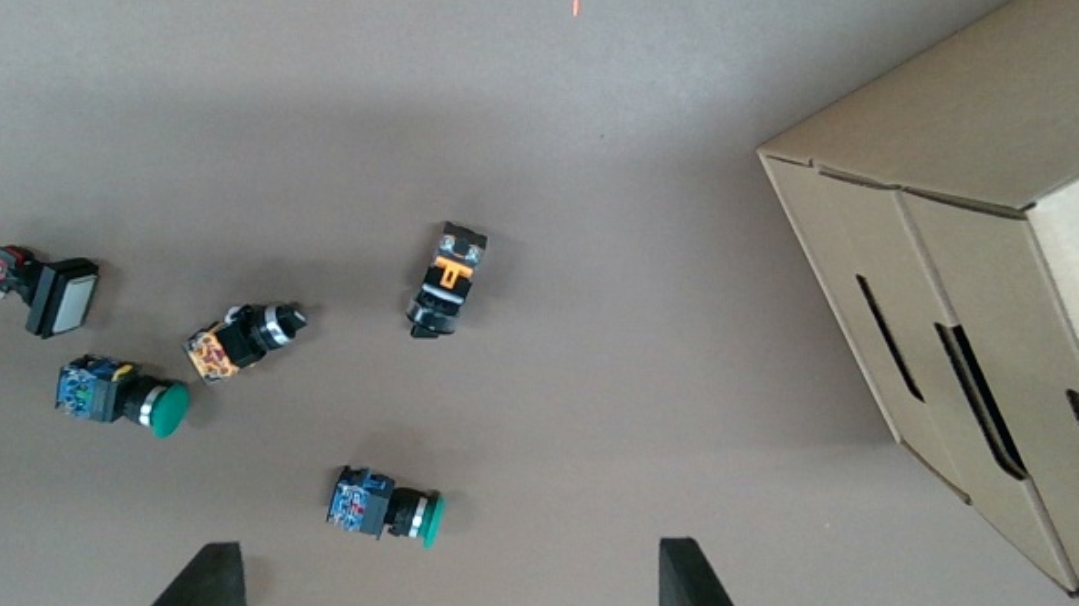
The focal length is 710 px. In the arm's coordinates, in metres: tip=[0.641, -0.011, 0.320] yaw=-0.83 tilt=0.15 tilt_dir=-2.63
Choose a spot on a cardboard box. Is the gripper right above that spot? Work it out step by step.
Cardboard box: pixel (926, 190)
Spot straight below the gripper: (493, 261)
Error right in the image: about 0.168 m
Error up in the image: about 0.068 m
Image right, in the arm's axes = (cos(yaw), sin(yaw)) = (cos(-0.83), sin(-0.83)) = (0.675, -0.738)
Image up, in the arm's axes = (-sin(yaw), cos(yaw)) = (0.738, 0.675)
Move = error right * image right + error up * image up = 0.168 * (0.675, -0.738) + 0.068 * (0.738, 0.675) = (0.164, -0.078) m
New position = tip + move = (0.641, -0.011) + (0.164, -0.078) = (0.805, -0.089) m
Distance to move = sqrt(0.164^2 + (-0.078)^2) = 0.182 m
Lined up (within 0.02 m)? 0.182 >= 0.02, so no
